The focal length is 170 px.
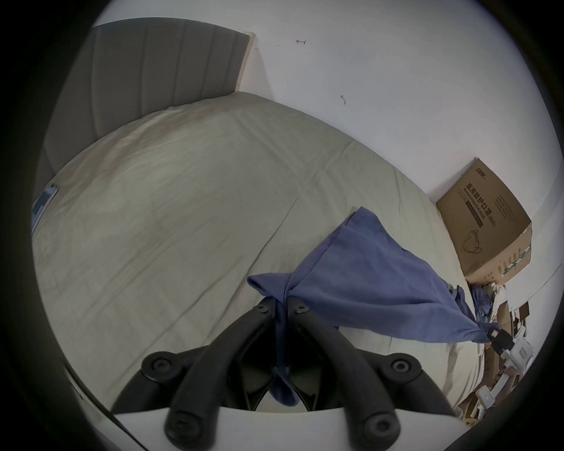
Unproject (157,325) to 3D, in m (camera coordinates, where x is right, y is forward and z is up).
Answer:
(-0.129, 0.119, -0.102)

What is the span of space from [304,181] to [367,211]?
159 millimetres

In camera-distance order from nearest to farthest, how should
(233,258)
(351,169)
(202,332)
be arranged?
(202,332) < (233,258) < (351,169)

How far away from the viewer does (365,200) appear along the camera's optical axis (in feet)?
1.29

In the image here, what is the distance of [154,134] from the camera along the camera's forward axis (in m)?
0.29

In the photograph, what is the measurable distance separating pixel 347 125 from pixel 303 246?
86.0 centimetres

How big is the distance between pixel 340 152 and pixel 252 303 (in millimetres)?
572

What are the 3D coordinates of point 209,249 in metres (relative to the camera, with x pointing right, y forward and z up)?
(-0.090, 0.192, -0.028)

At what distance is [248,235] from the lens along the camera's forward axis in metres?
0.22

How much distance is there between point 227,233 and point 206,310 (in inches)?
3.97

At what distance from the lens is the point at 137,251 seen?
0.501 ft

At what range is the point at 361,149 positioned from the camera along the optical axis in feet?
2.28

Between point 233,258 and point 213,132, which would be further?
point 213,132

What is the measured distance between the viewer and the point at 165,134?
0.975 feet

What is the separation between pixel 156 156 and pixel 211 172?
0.431 ft

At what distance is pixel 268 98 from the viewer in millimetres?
778

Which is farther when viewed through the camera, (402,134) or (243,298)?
(402,134)

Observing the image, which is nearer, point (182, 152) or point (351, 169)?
point (182, 152)

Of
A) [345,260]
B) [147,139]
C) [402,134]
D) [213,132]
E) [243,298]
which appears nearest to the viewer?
[243,298]

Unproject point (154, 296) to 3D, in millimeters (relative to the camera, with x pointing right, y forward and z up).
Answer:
(-139, 134, -77)

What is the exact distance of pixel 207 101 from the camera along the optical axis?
0.51 m

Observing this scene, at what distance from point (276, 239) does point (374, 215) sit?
0.24 meters

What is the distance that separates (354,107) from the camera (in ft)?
2.25
